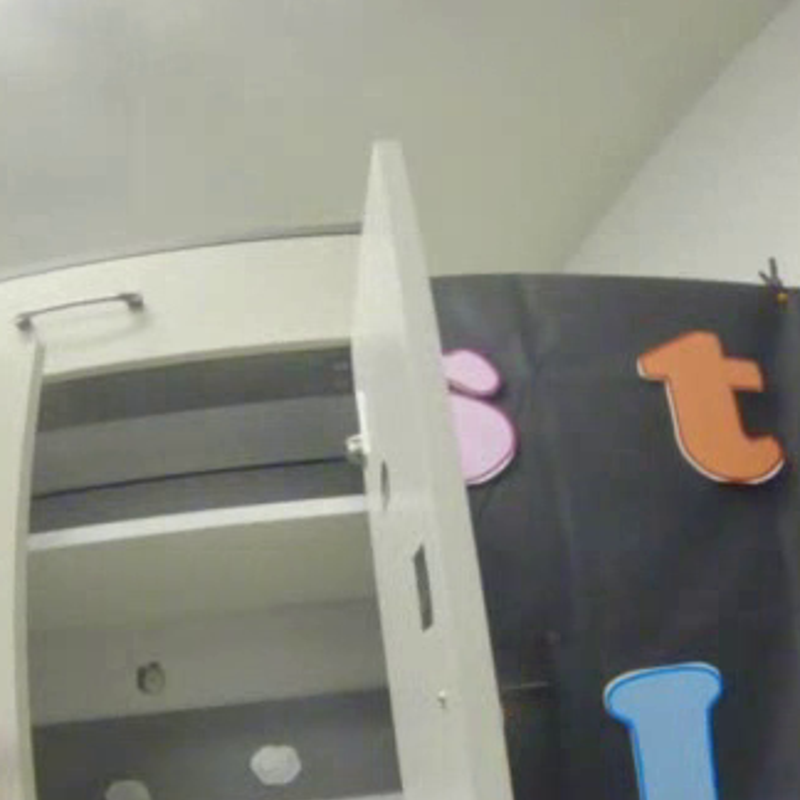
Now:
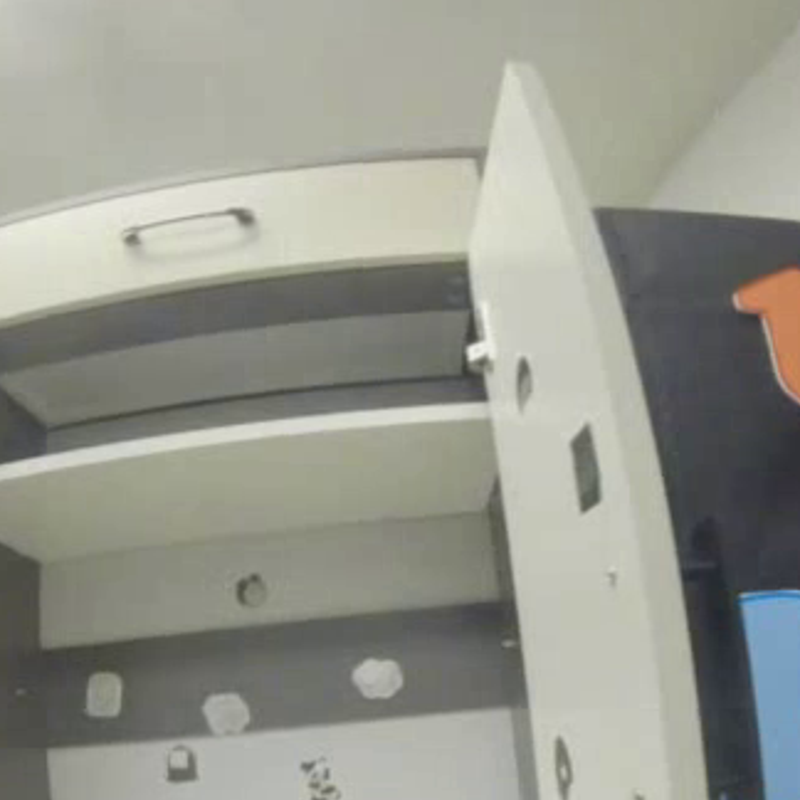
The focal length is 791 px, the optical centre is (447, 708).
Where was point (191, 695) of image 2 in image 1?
[93, 781]
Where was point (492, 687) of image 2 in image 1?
[384, 773]
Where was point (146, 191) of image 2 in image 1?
[45, 272]
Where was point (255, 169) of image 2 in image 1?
[151, 249]
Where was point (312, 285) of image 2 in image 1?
[198, 374]
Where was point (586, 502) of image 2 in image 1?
[427, 621]
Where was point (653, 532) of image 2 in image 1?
[475, 663]
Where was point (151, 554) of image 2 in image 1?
[54, 638]
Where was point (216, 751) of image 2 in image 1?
out of view
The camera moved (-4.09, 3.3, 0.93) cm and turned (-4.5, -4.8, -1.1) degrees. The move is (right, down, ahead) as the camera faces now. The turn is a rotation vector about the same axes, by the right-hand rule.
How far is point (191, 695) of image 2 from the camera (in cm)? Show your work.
Same point in image 1: (93, 781)
Lens distortion: too large to triangulate
Depth by eye ≈ 82.1 cm
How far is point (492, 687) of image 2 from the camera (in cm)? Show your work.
Same point in image 1: (384, 773)
Lens distortion: too large to triangulate
Depth by eye ≈ 83.4 cm
